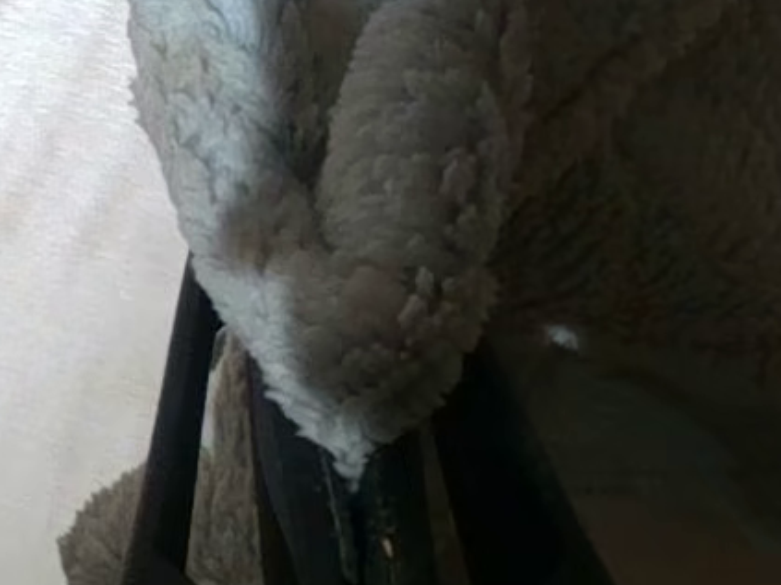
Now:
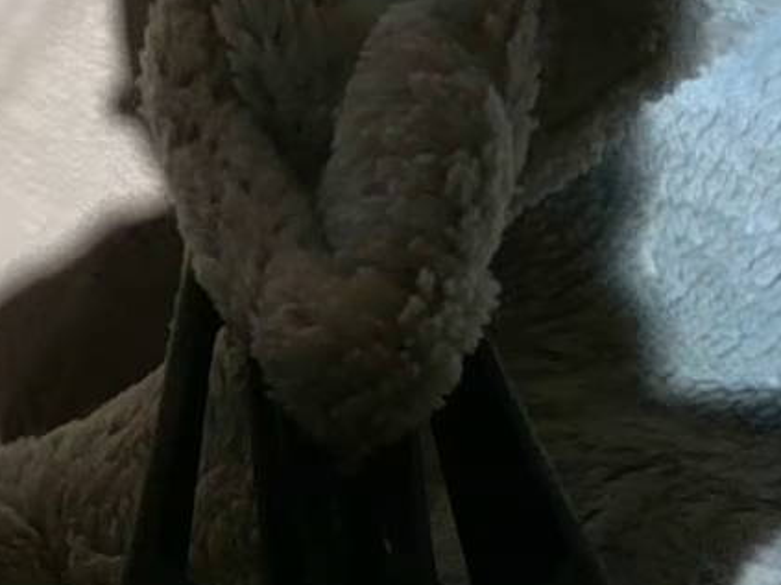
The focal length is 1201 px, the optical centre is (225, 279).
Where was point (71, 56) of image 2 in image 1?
out of view
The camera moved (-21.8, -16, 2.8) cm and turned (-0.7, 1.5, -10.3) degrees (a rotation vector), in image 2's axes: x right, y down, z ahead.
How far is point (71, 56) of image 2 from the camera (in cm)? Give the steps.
Same point in image 1: out of view, so can't triangulate
Depth by eye ≈ 19.2 cm
